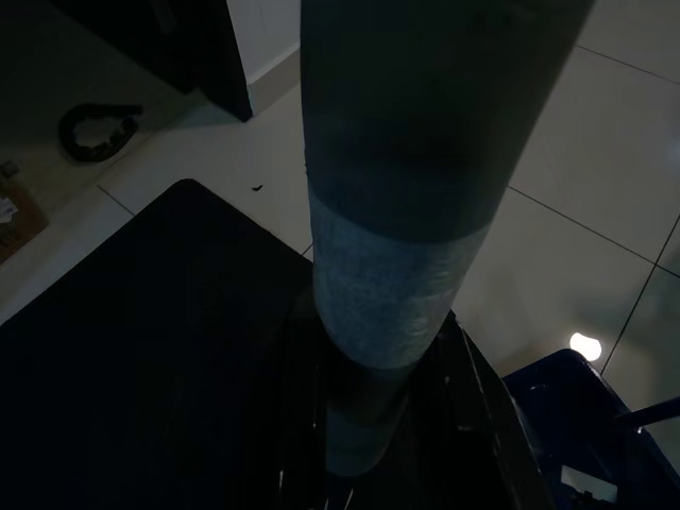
Q1. Work out how far the spot at pixel column 498, row 328 is from the camera's viewpoint. Use metres. Leave out the unit.
A1. 0.816

Q2. Where along the depth axis is the spot at pixel column 272, row 72, counting from the camera in metres? Leave out the unit.
A2. 1.052

Q3. Which is nearer to the camera, would you say: the spot at pixel column 85, row 146 or the spot at pixel column 55, row 293?
A3. spot at pixel column 55, row 293

Q4. Determine whether the spot at pixel column 70, row 245 is positioned farther from the camera than the spot at pixel column 426, row 339. True or false?
A4. true

Q5. What is the distance between the spot at pixel column 426, row 339 and the spot at pixel column 498, row 328, measured point to point in metres? Leave out the unit.
A5. 0.815

Q6. Range to the spot at pixel column 499, row 286 in metres? Leave out the unit.
A6. 0.851

Q7. Length of the straight line joining the spot at pixel column 499, row 286 and the spot at pixel column 70, row 245 in metres? Leave out the unit.
A7. 0.913

